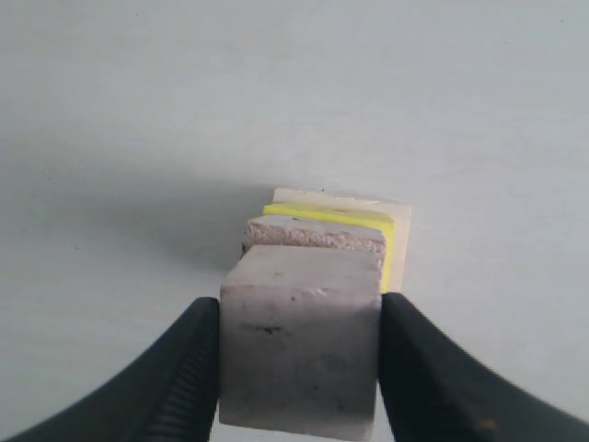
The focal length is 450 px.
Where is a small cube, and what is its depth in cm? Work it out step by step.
Pixel: (301, 306)
Edge pixels: (221, 338), (376, 346)
Span in the image = √((376 − 221)² + (346 − 338)²) = 155 px
Real span ≈ 3.7 cm
Distance from the camera = focal length × real span / span in the image = 450 × 3.7 / 155 = 10.7 cm
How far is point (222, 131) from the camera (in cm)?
36.0
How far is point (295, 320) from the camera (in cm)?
10.7
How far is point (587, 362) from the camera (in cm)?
31.2
